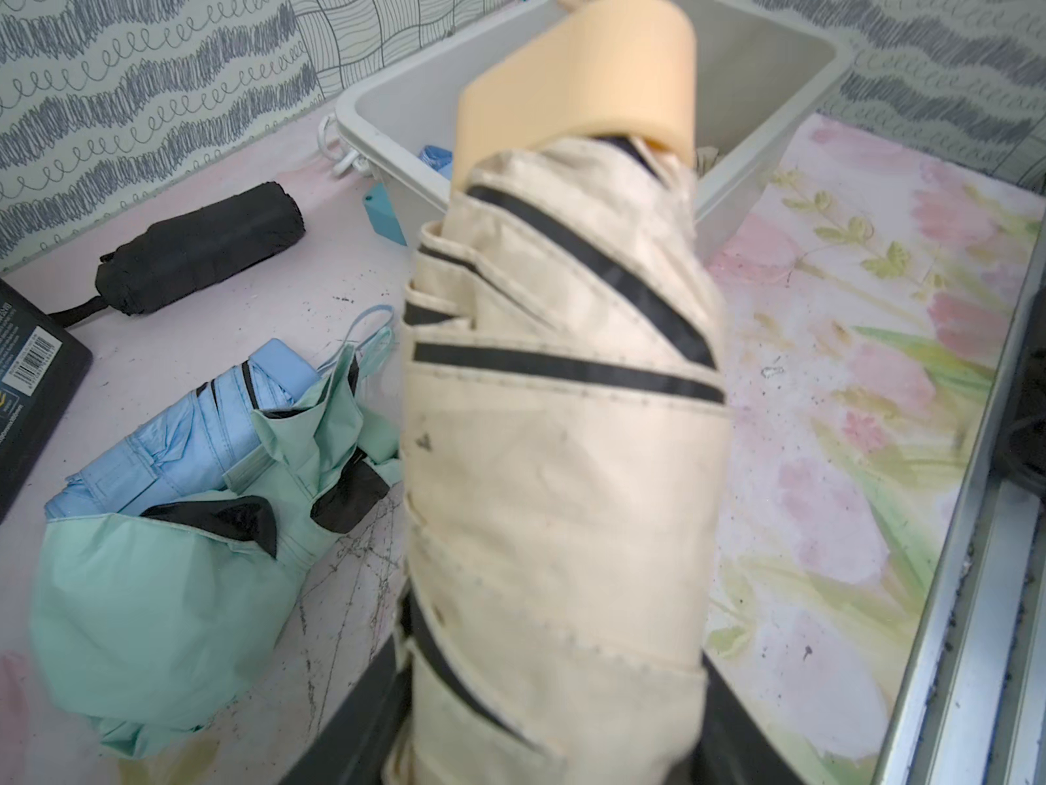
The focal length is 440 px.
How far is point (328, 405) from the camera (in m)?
0.24
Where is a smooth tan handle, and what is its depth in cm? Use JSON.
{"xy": [601, 77], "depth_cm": 6.6}
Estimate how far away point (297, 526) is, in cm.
23.7
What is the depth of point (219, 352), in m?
0.35
